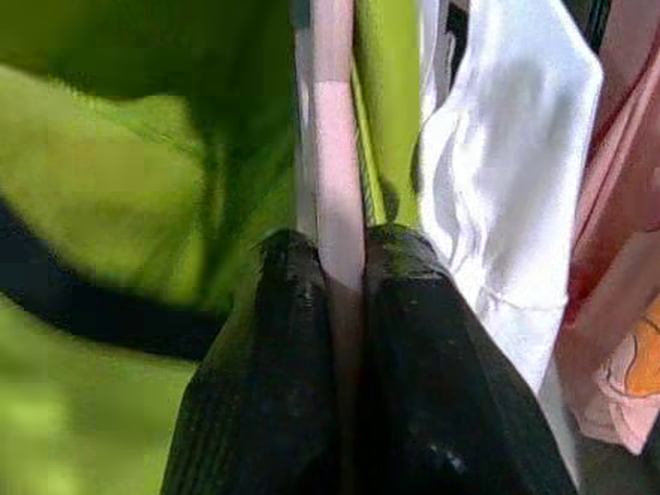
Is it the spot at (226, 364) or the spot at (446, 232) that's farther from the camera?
The spot at (446, 232).
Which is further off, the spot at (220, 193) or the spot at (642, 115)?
The spot at (642, 115).
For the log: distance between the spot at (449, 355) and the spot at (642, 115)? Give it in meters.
About 0.567 m.
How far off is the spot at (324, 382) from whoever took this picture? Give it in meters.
About 0.063 m.
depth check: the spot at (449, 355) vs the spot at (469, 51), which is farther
The spot at (469, 51).
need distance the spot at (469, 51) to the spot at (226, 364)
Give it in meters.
About 0.496 m.
